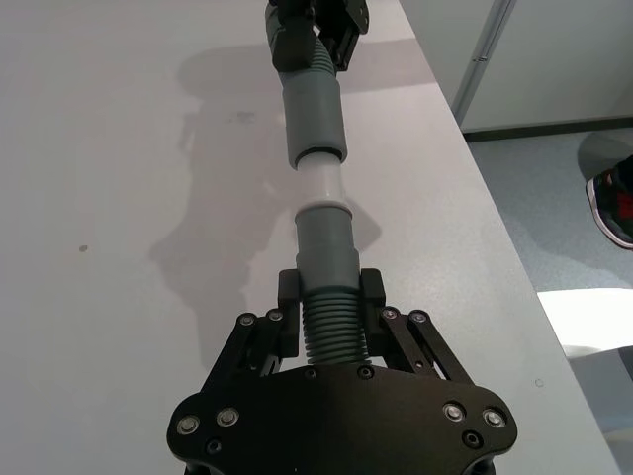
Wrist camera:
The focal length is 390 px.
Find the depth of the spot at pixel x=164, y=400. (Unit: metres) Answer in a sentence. Looking through the camera, the spot at pixel x=164, y=400 is about 0.212 m away.
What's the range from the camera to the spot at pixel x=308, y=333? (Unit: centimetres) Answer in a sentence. The estimated depth of the spot at pixel x=308, y=333 from the camera is 16.5 cm.
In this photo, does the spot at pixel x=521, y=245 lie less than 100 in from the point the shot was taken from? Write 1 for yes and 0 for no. 1
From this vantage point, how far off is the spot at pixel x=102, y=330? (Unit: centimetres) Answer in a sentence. The camera is separated from the spot at pixel x=102, y=330 by 23.0 cm.
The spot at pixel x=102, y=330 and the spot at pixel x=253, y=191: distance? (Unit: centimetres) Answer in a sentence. The 3D distance between the spot at pixel x=102, y=330 and the spot at pixel x=253, y=191 comes to 13.7 cm.
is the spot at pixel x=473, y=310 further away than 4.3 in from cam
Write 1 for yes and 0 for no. 1
